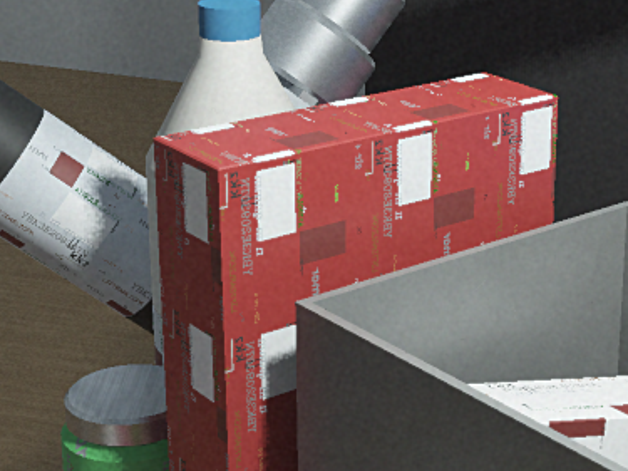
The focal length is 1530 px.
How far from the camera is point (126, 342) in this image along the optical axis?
8.592ft

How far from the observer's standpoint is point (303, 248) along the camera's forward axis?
0.65 m

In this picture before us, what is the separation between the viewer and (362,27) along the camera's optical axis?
92.1 centimetres

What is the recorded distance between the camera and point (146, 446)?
73.2 centimetres

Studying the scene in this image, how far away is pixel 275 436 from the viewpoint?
0.68 metres

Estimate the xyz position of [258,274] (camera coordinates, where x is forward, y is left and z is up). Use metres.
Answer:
(0.644, 0.023, -0.016)

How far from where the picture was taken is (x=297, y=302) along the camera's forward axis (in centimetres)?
63.5

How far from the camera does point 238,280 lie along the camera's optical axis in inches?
25.18

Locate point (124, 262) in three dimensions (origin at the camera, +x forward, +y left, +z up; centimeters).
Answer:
(90.4, 11.0, -1.5)

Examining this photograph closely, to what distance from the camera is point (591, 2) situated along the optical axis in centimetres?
115.9

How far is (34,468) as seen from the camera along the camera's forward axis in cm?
222.8
